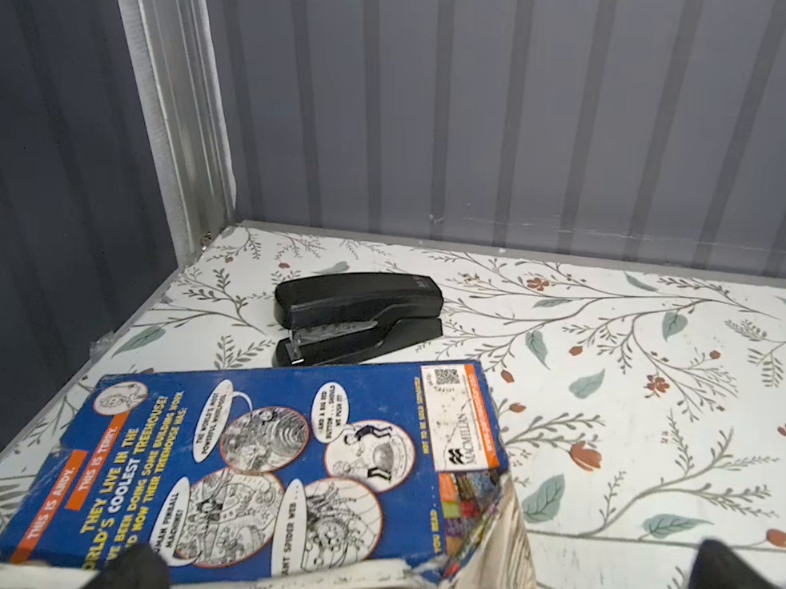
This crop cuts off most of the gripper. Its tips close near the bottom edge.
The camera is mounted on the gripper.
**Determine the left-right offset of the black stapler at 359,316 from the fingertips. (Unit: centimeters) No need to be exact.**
left 4 centimeters

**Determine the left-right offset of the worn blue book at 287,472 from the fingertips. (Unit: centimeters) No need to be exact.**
left 6 centimeters

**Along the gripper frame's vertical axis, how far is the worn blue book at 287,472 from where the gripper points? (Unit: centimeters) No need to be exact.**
down 9 centimeters

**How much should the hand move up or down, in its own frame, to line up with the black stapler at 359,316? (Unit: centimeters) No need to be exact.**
down 8 centimeters

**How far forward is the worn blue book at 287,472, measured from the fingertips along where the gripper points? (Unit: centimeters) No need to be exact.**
10 centimeters

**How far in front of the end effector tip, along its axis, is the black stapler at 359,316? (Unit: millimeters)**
200 millimeters

